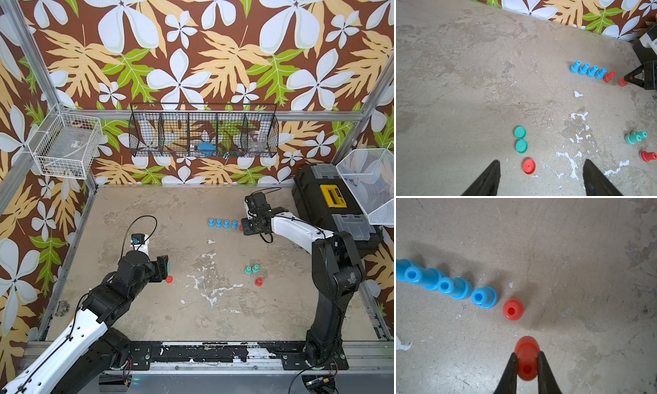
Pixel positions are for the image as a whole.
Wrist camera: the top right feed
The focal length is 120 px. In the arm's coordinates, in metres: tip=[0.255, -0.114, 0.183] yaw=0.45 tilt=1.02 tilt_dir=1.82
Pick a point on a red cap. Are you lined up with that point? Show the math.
Red cap: pixel (529, 166)
Where the gripper would land if lowered straight down: (516, 170)
Error right in the image ≈ 0.024 m
Error up in the image ≈ 0.006 m
Image right, in the arm's axes = (cos(yaw), sin(yaw)) = (cos(0.45), sin(0.45)) = (0.900, 0.435)
Image up, in the arm's axes = (-sin(yaw), cos(yaw)) = (-0.435, 0.900)
Move = error right · image right + error up · image up = 0.024 · (0.900, 0.435) + 0.006 · (-0.435, 0.900) = (0.019, 0.016) m
Goal = tip + move = (0.255, -0.114) + (0.019, 0.016) = (0.274, -0.098) m
Length of the move = √(0.019² + 0.016²) = 0.025 m
Lined up (within 0.02 m)? 0.025 ≥ 0.02, so no
